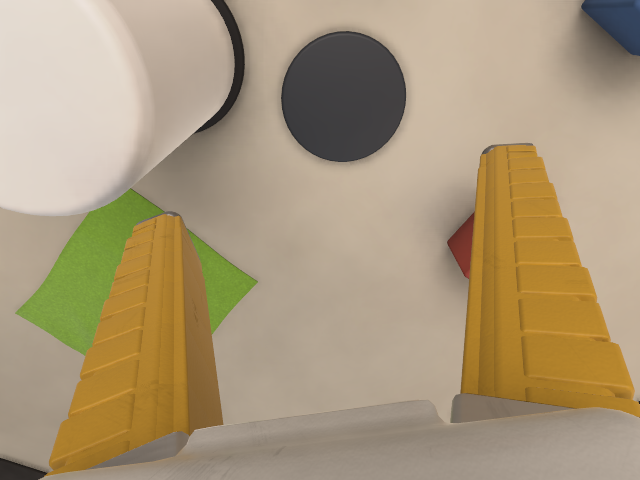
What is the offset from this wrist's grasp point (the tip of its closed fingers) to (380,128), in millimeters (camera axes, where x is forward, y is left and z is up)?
(157, -45, 79)

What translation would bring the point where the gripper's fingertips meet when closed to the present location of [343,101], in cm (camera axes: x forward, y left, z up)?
(14.7, -1.5, 9.7)

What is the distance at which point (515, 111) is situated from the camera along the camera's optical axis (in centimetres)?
32.2

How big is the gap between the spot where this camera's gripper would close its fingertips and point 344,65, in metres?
0.180

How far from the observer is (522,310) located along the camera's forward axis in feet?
0.241

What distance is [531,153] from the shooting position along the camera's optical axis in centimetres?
13.6

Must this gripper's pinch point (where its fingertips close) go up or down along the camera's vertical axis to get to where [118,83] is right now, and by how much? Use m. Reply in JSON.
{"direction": "up", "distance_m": 0.045}

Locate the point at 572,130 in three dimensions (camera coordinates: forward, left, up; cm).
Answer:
(32.9, -21.0, 9.1)

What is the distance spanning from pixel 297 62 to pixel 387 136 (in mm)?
92

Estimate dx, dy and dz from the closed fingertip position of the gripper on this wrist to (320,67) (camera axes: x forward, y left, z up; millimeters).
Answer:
(135, 4, 119)

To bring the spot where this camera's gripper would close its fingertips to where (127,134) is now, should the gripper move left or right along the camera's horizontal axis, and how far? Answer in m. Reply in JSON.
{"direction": "left", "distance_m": 0.080}

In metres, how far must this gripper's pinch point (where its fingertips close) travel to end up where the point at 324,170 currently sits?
0.188

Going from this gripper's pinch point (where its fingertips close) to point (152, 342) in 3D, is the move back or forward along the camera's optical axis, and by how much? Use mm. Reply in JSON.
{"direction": "back", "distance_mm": 77}

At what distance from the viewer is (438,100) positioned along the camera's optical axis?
0.319 meters

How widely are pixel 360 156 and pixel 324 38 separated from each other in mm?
95

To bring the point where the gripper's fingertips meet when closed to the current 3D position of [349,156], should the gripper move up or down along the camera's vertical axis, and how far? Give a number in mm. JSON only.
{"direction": "up", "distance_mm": 58}

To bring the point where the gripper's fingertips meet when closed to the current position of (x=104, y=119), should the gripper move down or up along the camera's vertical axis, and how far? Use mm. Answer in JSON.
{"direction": "up", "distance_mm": 34}

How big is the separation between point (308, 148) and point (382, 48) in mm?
95

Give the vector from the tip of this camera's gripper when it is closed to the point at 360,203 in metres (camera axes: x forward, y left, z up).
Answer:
(0.196, -0.033, 0.021)

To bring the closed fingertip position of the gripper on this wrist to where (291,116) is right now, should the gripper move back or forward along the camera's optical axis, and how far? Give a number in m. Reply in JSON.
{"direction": "forward", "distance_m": 0.153}
